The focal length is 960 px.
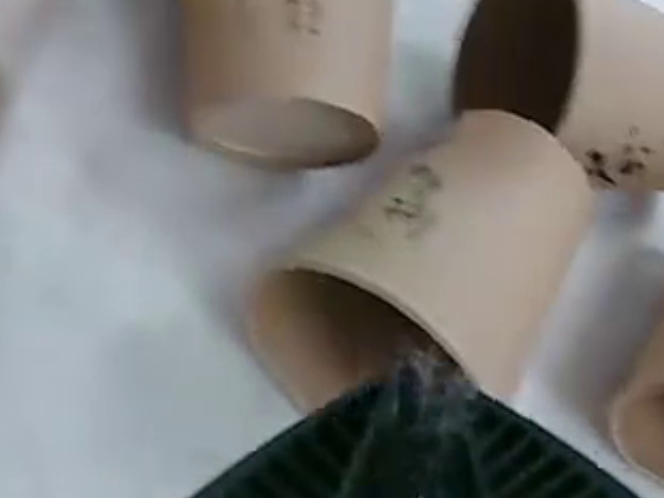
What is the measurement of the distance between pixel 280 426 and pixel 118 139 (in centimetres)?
9.4

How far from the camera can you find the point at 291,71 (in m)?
0.244

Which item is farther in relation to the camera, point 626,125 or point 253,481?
point 626,125

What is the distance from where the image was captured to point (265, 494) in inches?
4.22

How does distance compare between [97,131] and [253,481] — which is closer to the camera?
[253,481]

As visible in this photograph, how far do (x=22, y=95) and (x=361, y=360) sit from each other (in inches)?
4.71

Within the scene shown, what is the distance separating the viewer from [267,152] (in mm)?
278

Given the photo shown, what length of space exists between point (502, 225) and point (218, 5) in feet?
0.301

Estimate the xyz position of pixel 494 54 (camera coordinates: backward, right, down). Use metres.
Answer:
(-0.304, 0.051, -0.062)

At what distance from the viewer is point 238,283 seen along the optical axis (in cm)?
28.3

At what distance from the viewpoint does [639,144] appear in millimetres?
273

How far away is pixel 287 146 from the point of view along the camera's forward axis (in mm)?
274

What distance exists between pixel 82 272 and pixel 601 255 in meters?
0.170

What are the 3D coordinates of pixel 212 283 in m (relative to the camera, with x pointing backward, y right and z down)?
(-0.280, -0.033, 0.010)

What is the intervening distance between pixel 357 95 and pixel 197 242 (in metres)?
0.068

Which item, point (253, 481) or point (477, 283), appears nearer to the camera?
point (253, 481)

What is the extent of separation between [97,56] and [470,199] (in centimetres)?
12.8

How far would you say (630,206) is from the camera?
0.341 metres

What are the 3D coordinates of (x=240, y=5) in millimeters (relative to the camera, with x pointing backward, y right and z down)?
(-247, -23, -61)

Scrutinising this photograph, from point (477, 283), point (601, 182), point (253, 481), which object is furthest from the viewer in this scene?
point (601, 182)

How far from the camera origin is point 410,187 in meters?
0.236

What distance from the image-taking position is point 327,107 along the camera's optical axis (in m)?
0.247

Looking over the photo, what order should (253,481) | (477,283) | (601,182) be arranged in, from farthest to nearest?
(601,182)
(477,283)
(253,481)
